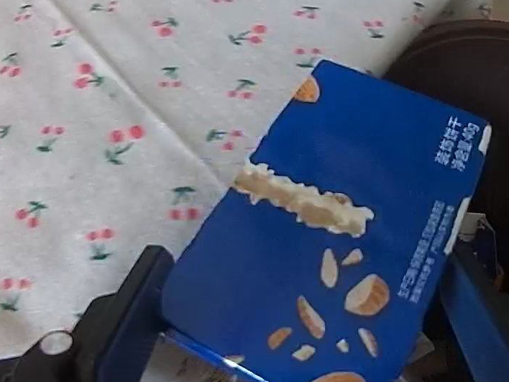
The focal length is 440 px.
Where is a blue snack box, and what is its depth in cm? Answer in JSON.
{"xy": [307, 283], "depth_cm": 9.7}
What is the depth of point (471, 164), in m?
0.112
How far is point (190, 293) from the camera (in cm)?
9.7
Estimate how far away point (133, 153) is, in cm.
15.8
